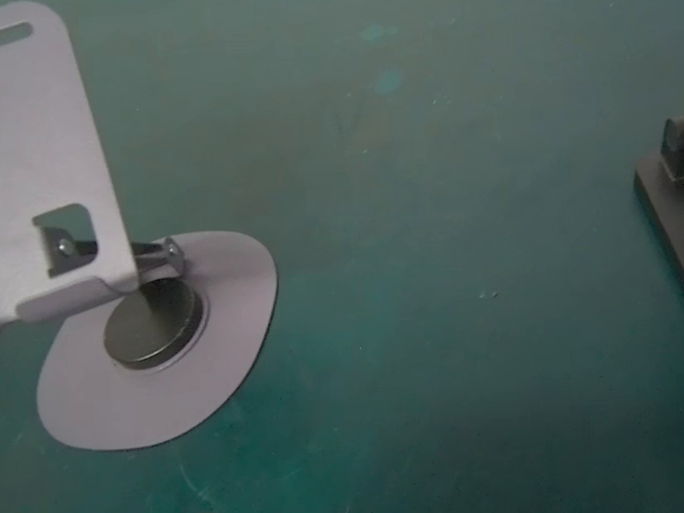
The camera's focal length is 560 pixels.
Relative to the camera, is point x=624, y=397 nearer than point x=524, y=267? Yes
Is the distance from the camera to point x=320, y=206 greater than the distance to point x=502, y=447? Yes
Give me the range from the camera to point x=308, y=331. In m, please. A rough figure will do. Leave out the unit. 0.20
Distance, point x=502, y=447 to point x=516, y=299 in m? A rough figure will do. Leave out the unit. 0.05
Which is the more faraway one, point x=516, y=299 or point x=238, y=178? point x=238, y=178
